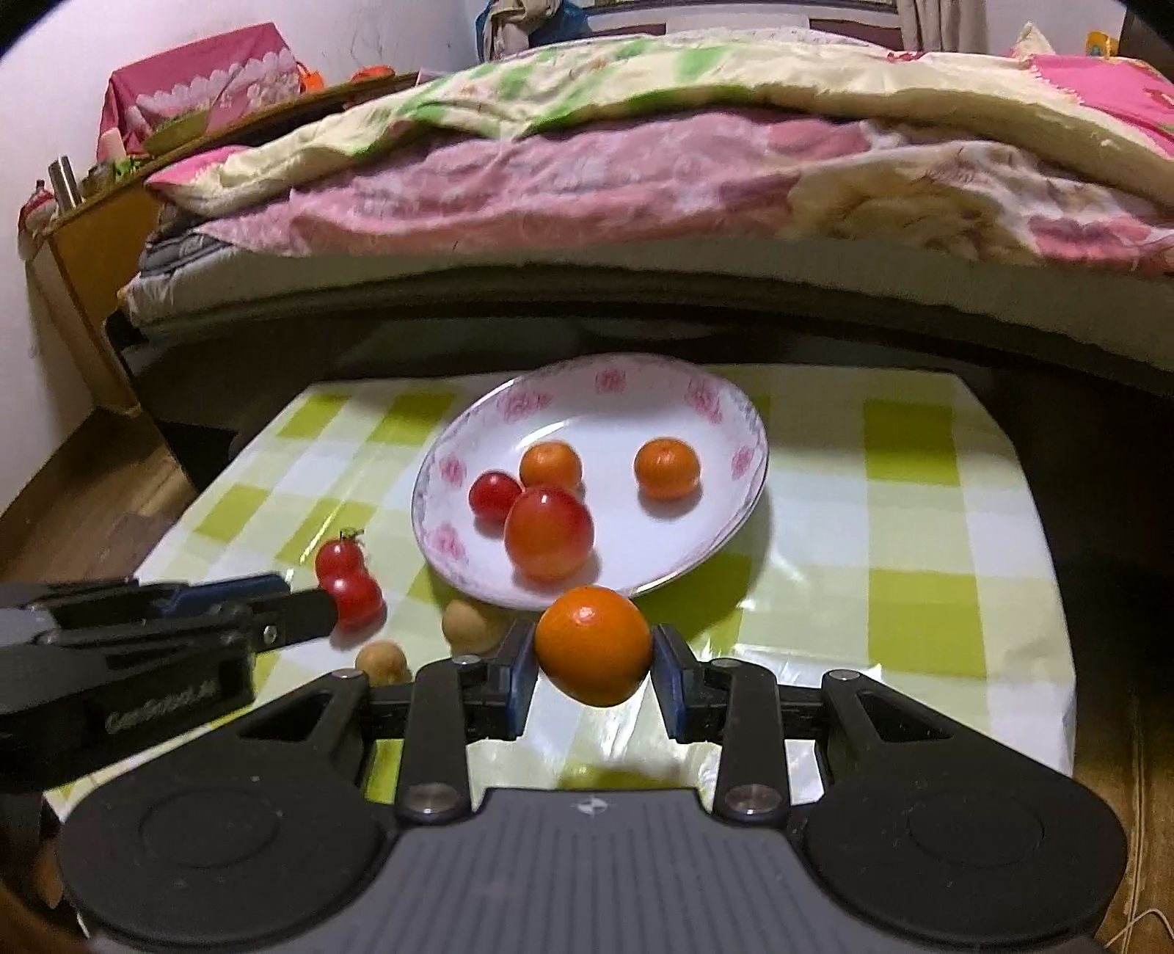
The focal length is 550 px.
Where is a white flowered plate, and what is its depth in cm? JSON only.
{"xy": [605, 405], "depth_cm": 32.9}
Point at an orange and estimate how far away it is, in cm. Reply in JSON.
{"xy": [593, 641], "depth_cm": 12.7}
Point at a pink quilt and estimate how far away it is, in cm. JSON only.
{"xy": [768, 173], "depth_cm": 22.9}
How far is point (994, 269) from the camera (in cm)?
20.8
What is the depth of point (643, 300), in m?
0.326
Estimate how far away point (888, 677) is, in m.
0.191
